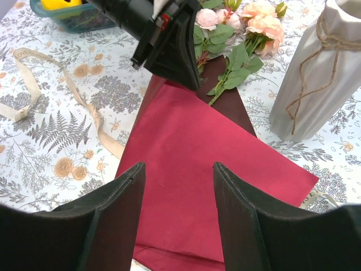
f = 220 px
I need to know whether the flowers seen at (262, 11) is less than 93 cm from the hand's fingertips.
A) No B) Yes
B)
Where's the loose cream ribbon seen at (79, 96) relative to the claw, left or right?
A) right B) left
B)
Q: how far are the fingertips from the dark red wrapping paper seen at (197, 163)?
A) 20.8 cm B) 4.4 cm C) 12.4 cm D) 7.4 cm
A)
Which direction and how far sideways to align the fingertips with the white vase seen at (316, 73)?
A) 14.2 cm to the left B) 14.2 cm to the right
B)
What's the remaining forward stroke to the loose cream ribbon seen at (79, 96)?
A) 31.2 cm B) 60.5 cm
A)
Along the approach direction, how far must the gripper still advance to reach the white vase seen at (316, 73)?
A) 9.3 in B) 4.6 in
B)
